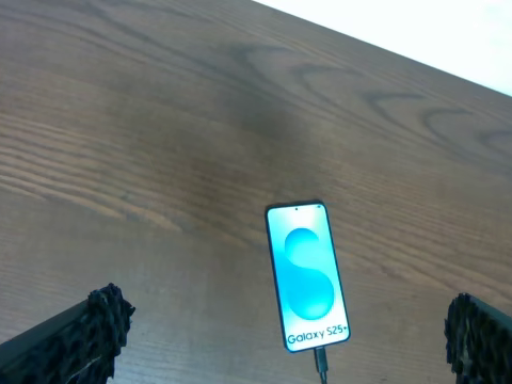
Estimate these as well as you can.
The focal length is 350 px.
what's the side-to-side gap from the fingers to the phone at pixel x=314, y=319
=> 29 millimetres right
Do the fingers need to come up or go down in the wrist cam's view to aim at the phone at pixel x=314, y=319?
=> down
How far ahead, along the approach direction, is the phone at pixel x=314, y=319 from the gripper fingers?
=> 206 millimetres
